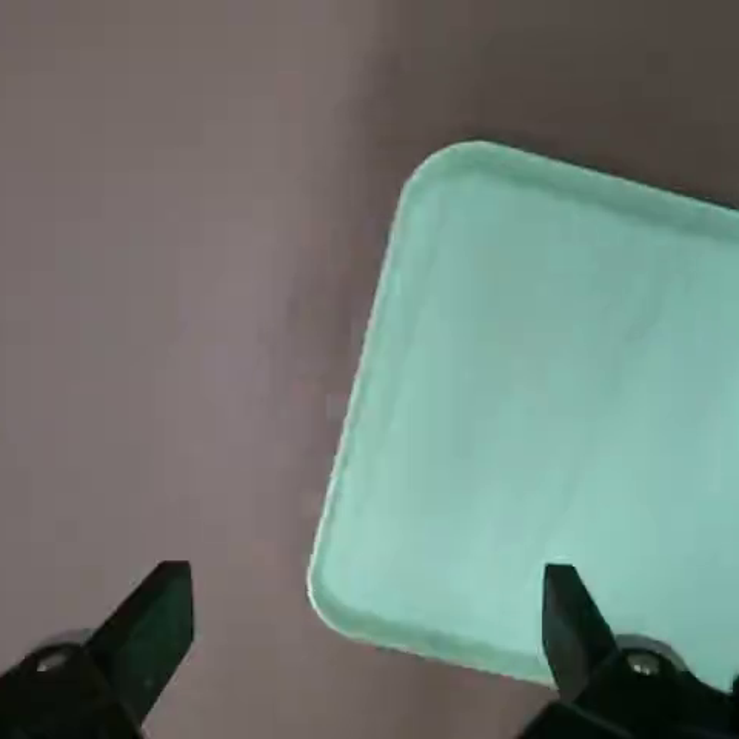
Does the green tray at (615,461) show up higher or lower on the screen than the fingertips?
higher
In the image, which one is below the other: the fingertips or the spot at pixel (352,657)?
the spot at pixel (352,657)
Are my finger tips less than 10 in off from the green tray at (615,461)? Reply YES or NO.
YES
